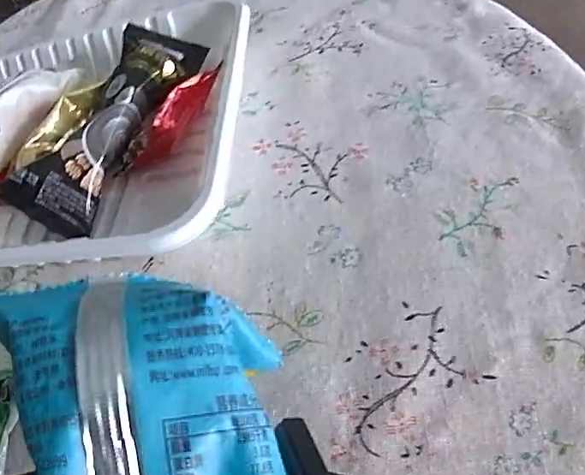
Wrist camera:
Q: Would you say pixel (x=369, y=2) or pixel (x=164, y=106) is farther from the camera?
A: pixel (x=369, y=2)
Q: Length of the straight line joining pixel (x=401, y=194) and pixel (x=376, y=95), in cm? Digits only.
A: 7.3
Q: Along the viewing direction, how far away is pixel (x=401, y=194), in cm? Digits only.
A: 22.5
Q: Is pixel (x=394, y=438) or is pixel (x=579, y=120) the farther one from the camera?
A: pixel (x=579, y=120)
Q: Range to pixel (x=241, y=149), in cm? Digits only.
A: 26.0
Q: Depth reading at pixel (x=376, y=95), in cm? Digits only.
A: 27.1
